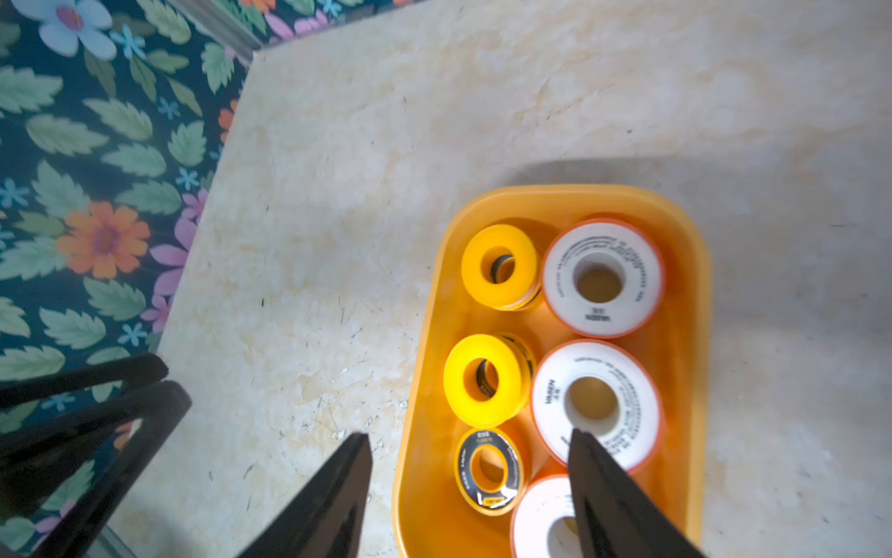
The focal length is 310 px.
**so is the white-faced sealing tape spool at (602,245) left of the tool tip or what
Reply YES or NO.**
NO

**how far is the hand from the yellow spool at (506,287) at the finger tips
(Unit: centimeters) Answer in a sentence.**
The straight-line distance between the gripper tips and the yellow spool at (506,287) is 13.5cm.

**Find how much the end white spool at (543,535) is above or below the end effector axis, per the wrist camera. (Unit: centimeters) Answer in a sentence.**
To bring the jaws onto the end white spool at (543,535) vertically in the wrist view, the gripper should travel 10.7cm down.

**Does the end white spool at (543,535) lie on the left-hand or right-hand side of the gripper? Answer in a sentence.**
Measured against the claw, the end white spool at (543,535) lies right.

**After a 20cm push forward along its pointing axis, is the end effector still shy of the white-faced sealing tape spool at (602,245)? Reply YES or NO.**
NO

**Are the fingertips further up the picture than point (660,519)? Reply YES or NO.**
YES.

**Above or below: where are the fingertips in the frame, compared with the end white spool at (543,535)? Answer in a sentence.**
In the frame, the fingertips are above the end white spool at (543,535).

